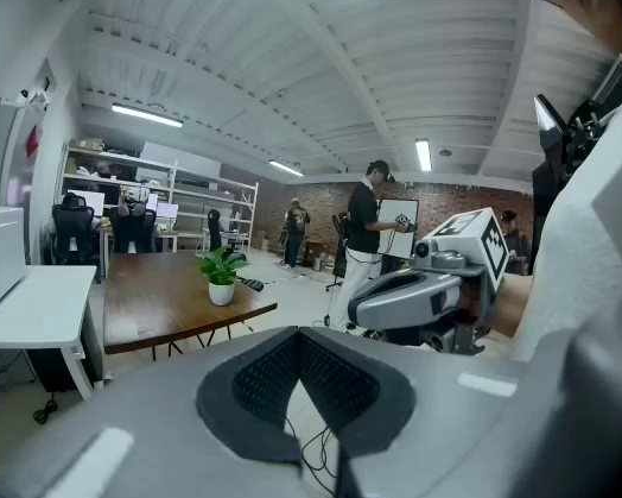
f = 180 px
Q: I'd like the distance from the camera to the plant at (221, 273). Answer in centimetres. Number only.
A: 62.3
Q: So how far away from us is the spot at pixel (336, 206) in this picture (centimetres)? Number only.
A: 478.2
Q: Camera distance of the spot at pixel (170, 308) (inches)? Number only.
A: 19.9
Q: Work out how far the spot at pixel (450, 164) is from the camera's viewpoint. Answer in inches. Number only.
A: 128.2
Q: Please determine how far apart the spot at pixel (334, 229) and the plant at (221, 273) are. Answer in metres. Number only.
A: 4.353
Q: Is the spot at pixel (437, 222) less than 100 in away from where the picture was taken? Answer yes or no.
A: No.
